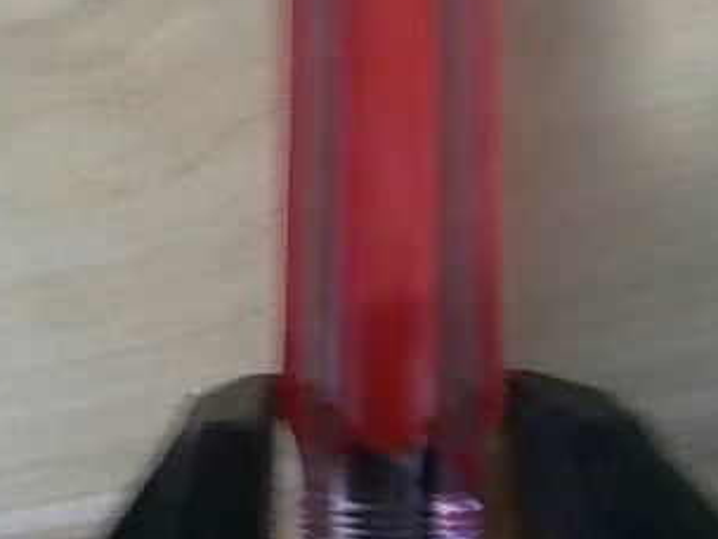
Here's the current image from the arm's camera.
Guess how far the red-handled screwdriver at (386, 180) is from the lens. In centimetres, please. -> around 10.4 cm
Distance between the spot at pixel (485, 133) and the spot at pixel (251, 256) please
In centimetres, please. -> around 3.3 cm
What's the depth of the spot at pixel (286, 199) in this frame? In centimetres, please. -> around 11.5 cm
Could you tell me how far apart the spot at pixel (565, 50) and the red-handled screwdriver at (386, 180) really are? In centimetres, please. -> around 3.4 cm
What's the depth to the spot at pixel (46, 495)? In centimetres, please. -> around 11.8 cm
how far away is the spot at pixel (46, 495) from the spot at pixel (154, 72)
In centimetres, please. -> around 5.8 cm
